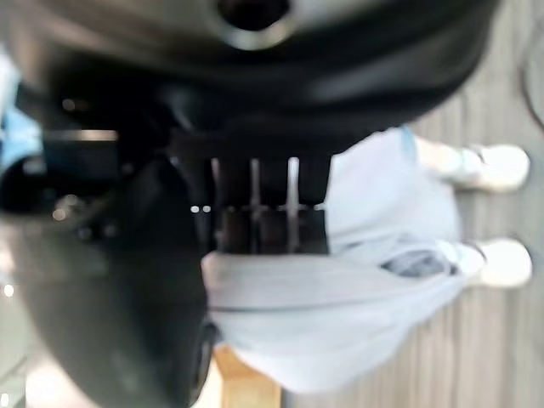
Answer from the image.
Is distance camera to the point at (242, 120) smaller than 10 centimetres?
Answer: Yes
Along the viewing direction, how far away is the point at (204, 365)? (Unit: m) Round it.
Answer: I'd say 0.10 metres.
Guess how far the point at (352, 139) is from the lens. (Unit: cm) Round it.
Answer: It's roughly 8 centimetres from the lens.
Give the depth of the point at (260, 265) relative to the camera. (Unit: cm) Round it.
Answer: About 11 centimetres from the camera.
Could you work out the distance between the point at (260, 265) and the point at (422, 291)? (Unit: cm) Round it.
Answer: Estimated: 7 centimetres.
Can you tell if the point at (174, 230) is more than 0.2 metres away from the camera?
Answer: No
